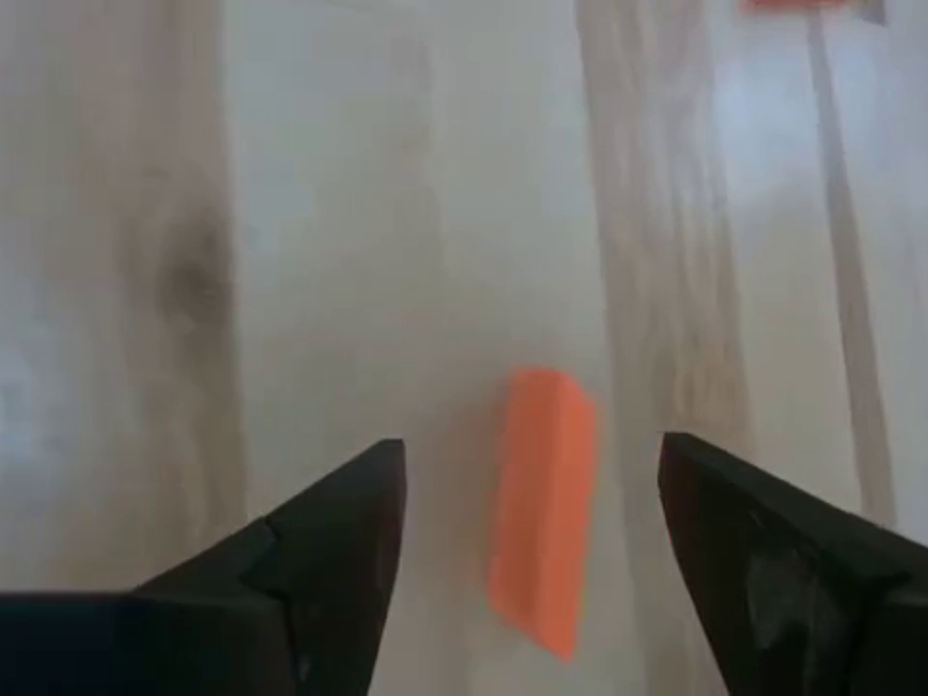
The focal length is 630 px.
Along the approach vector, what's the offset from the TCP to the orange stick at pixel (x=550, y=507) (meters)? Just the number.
0.022
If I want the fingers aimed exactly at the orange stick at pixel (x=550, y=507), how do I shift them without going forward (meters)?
right by 0.004, down by 0.023
